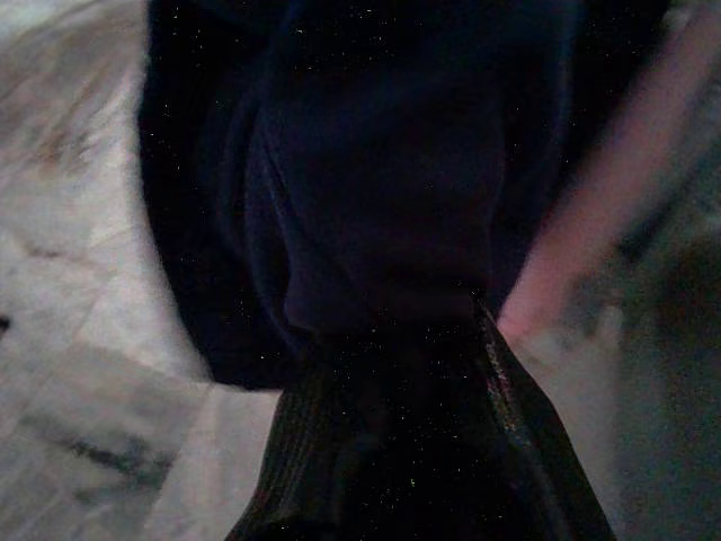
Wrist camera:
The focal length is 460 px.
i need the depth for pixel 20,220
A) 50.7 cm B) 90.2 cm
B)
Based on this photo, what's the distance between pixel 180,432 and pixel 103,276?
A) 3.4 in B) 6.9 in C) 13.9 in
C)
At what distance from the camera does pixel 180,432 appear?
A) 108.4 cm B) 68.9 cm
B)
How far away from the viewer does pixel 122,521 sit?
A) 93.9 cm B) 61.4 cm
B)
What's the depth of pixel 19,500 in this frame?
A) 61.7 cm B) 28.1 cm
A)
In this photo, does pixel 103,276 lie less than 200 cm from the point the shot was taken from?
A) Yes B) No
A)
